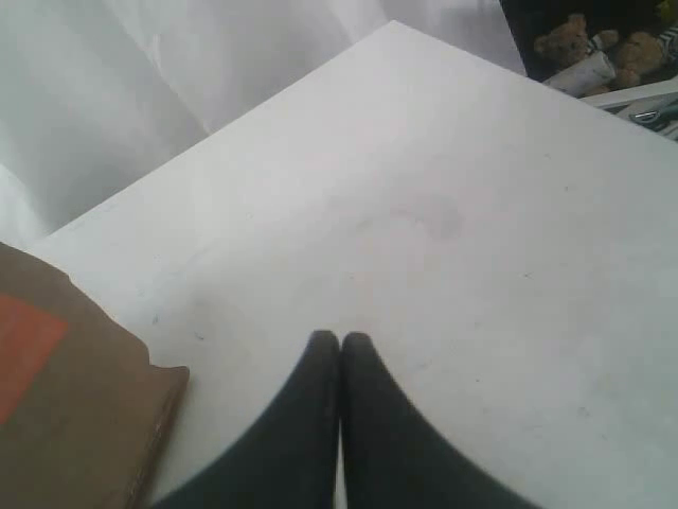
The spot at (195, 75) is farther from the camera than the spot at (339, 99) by 0.119 m.
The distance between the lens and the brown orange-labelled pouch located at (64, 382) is 0.292 m.
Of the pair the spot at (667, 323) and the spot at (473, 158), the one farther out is the spot at (473, 158).
